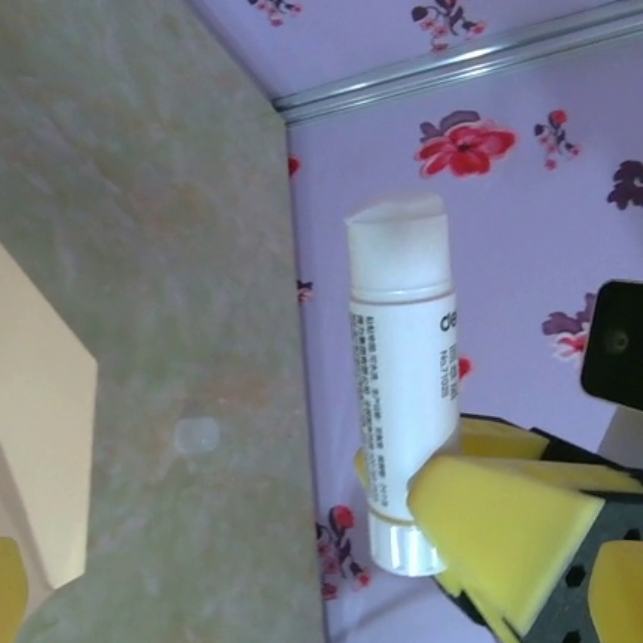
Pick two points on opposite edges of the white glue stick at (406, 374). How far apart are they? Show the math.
True size ≈ 9.4 cm
Edges: (397, 196), (417, 574)
Size in pixels = sqrt((417 - 397)^2 + (574 - 196)^2) = 379 px
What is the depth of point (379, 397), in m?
0.137
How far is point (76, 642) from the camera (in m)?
0.325
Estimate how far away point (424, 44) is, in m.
0.690
